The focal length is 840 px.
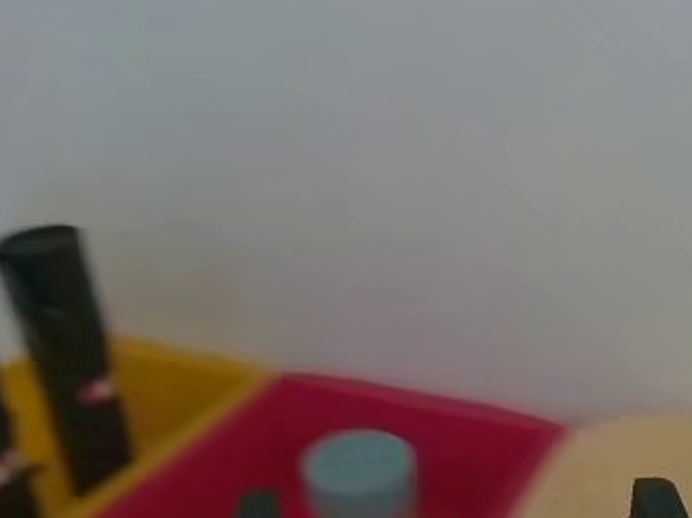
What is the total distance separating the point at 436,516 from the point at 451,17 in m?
0.255

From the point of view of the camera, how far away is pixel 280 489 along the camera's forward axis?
1.565ft

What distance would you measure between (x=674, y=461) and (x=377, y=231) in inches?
7.57

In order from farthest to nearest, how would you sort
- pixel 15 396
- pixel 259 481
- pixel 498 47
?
pixel 15 396
pixel 259 481
pixel 498 47

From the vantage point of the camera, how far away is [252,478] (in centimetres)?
45.8

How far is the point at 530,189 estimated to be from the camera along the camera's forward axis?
15.73 inches

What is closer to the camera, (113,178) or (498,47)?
(498,47)

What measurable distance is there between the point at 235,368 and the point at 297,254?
81 millimetres

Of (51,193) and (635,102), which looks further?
(51,193)

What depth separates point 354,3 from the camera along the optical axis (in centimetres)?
41.3

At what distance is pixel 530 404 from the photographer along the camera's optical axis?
1.442 ft

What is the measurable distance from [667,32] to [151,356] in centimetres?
35.4

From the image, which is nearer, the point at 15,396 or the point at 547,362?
the point at 547,362

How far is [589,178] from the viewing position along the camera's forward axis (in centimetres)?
38.3

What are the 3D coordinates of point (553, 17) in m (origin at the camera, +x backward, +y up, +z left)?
(-0.366, 0.105, -0.091)

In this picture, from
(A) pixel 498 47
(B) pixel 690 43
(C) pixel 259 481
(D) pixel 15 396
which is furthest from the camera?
(D) pixel 15 396

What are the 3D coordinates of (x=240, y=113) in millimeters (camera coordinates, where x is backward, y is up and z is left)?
(-469, 79, 57)

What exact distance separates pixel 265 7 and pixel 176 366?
0.220 m

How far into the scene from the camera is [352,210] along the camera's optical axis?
0.455m

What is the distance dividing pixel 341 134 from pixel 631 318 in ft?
0.575

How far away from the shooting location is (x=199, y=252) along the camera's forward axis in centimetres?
51.7

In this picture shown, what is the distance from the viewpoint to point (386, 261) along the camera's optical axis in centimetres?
45.5

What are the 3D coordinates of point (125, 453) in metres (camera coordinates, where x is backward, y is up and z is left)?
(-0.498, -0.116, 0.130)
